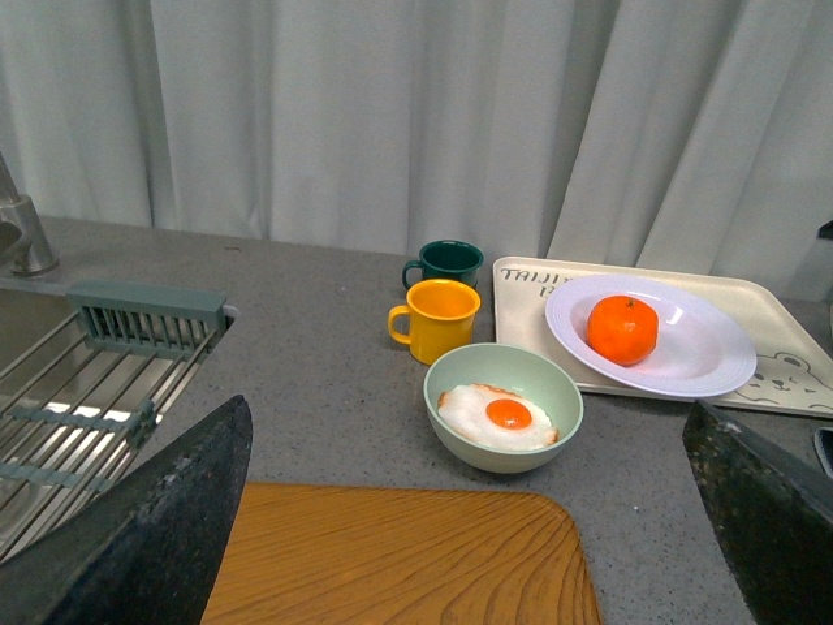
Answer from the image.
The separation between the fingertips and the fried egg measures 0.365 meters.
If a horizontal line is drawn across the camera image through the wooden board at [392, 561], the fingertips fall above it.
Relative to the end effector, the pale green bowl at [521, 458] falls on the right.
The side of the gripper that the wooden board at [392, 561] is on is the left.
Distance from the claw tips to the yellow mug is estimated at 0.408 meters.
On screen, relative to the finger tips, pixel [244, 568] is lower.
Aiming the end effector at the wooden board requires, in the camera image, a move down.
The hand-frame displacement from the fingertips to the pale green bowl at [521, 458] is 0.069 meters to the right, 0.219 meters down and 0.207 meters forward.
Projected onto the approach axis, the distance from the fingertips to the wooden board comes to 0.141 meters.
